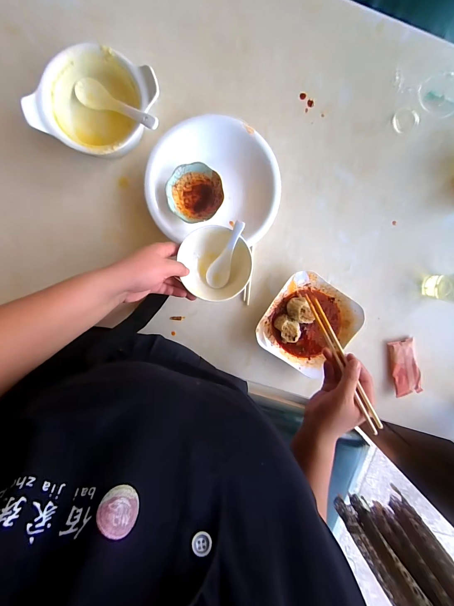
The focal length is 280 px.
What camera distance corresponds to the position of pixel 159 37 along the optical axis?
0.474 meters

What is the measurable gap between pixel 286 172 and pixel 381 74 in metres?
0.233

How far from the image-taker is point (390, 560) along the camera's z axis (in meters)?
0.599

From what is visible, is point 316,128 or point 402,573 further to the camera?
point 402,573

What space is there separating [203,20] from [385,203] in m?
0.450

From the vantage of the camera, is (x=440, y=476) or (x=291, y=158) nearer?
(x=291, y=158)

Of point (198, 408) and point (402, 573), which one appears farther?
point (402, 573)

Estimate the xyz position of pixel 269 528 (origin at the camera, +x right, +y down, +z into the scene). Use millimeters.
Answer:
(30, 158, 198)

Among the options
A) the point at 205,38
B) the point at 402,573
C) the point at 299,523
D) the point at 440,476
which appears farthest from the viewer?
the point at 440,476

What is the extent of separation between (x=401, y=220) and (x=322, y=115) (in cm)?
24.0

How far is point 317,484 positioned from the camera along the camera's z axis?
0.402m

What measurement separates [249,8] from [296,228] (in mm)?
367

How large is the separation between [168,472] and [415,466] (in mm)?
835

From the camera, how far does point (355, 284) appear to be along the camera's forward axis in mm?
549

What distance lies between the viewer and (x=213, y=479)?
18.8cm

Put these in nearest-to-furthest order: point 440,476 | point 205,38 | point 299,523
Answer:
point 299,523 < point 205,38 < point 440,476

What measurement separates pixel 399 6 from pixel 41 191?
3.258ft

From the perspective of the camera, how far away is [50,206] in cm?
49.8

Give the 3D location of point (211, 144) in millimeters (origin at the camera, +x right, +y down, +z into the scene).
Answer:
(-26, -266, 472)

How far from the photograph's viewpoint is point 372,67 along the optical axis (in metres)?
0.492

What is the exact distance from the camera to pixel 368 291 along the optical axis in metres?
0.553

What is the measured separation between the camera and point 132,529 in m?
0.148

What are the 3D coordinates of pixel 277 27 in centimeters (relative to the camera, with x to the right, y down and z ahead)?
(8.6, -46.9, 48.0)
